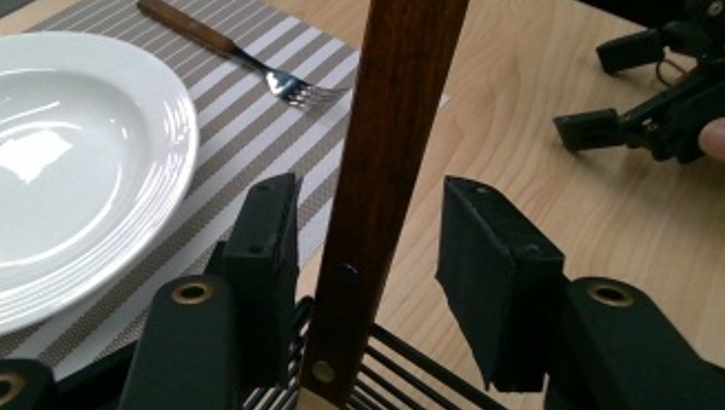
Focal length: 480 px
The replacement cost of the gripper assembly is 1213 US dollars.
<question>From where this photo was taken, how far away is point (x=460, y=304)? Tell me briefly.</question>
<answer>Maybe 4 inches.</answer>
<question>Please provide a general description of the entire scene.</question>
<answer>A white plate and a fork rest on a striped placemat on a light wood-grain table. In the foreground, two black gripper fingers stand on either side of a long, dark brown wooden piece. Another black gripper-like device and part of a person's finger are visible at the right.</answer>
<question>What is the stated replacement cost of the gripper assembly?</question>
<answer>1213 US dollars</answer>
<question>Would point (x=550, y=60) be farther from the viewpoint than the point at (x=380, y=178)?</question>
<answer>Yes.</answer>
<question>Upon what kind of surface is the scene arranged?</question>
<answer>A light wood-grain tabletop</answer>
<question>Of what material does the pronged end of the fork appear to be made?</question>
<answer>Shiny metal</answer>
